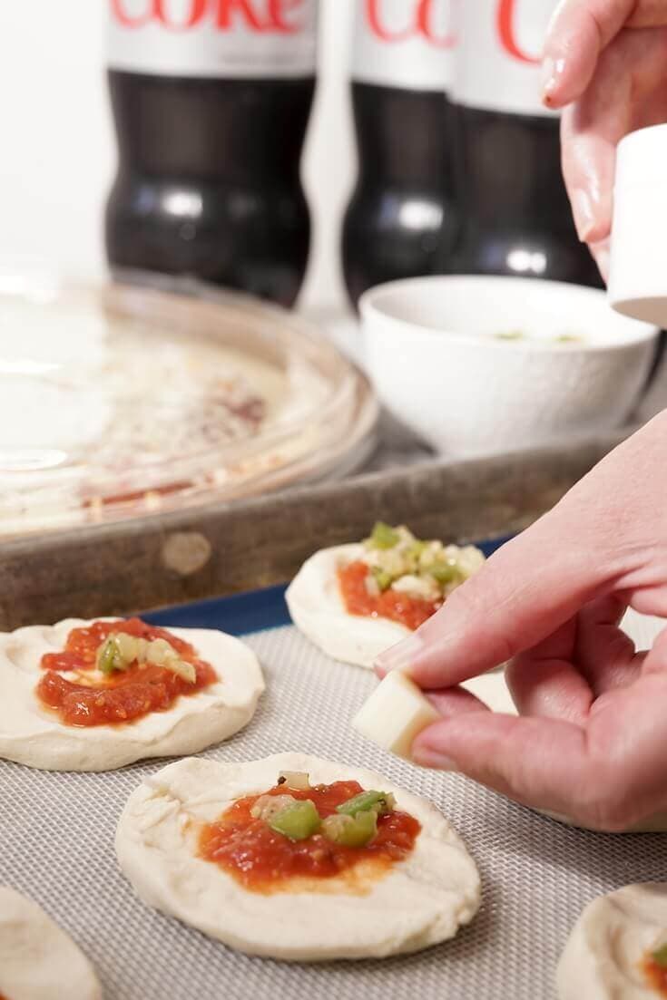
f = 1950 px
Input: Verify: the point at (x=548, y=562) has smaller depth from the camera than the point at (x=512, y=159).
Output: Yes.
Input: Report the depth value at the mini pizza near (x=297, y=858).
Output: Around 21 inches.
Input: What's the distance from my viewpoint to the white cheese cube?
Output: 20 inches from the camera.
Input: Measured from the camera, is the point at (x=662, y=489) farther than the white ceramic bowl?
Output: No.
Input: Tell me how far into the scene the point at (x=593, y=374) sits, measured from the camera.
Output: 31 inches from the camera.
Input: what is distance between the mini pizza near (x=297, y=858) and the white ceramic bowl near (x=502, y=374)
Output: I get 12 inches.
